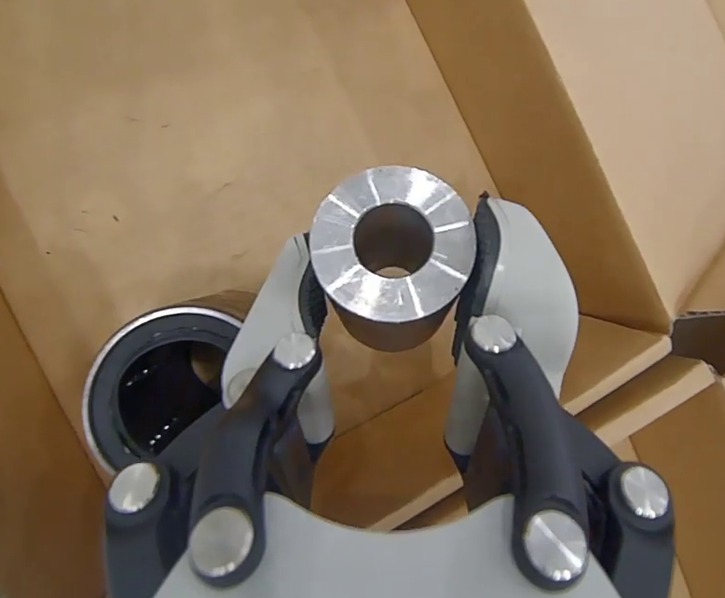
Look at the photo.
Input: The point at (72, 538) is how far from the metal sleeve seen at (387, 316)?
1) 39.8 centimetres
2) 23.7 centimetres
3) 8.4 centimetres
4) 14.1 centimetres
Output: 4)
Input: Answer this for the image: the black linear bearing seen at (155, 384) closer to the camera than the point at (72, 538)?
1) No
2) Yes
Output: 2)
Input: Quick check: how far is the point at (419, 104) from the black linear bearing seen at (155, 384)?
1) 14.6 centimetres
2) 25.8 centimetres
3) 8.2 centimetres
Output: 1)
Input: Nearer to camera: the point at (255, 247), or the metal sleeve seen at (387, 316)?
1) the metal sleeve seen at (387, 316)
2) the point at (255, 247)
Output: 1)
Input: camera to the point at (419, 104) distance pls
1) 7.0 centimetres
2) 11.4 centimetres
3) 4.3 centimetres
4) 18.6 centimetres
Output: 4)
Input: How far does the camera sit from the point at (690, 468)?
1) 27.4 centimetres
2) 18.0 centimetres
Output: 2)
